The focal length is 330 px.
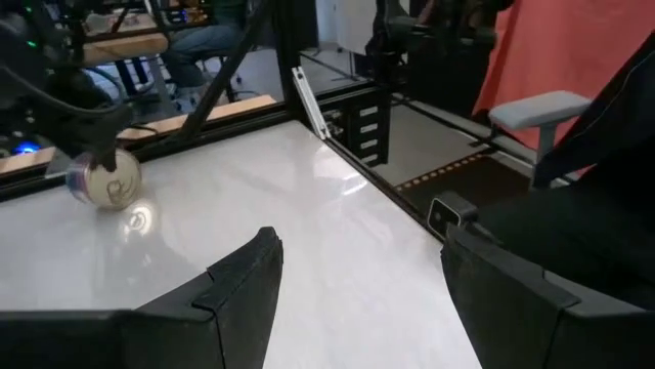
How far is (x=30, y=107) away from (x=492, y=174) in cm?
200.4

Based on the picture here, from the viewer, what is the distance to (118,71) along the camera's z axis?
2522 mm

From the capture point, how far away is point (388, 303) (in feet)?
1.08

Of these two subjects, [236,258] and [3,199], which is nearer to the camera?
[236,258]

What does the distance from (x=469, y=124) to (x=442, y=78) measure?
0.42m

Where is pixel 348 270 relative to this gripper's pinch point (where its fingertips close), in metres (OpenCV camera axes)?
(0.009, 0.072, 0.259)

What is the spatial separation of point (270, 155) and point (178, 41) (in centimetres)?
174.6

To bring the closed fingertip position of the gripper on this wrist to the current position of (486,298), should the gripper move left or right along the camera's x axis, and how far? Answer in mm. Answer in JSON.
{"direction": "right", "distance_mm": 28}

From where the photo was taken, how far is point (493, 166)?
6.477ft

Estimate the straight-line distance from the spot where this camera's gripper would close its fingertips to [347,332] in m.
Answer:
0.23

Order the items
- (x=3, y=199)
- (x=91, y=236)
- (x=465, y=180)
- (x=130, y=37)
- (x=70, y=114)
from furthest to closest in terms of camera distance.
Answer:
(x=465, y=180), (x=130, y=37), (x=3, y=199), (x=91, y=236), (x=70, y=114)

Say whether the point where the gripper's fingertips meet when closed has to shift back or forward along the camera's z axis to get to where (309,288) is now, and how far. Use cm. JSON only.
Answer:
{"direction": "forward", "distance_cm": 24.2}

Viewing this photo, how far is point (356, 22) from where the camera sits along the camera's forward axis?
3240mm

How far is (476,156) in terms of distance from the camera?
2073 millimetres

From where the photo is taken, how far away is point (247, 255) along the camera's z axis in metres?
0.08

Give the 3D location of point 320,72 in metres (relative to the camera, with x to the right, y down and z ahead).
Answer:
(-0.115, -1.326, 3.797)

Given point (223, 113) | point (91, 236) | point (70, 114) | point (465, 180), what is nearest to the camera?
point (70, 114)

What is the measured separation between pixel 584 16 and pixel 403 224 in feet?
5.47

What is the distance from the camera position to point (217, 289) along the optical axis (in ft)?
0.22

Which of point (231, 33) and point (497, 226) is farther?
point (231, 33)

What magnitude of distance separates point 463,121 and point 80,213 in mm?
2423

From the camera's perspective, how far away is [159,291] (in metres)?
0.36

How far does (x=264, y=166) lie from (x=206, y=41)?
177.8cm

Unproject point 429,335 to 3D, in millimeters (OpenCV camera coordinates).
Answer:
(90, 134, 300)

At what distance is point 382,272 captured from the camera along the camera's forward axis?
363mm

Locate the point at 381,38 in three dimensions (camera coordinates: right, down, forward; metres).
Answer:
(0.105, -0.311, 0.688)

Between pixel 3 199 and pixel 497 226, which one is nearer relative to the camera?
pixel 497 226
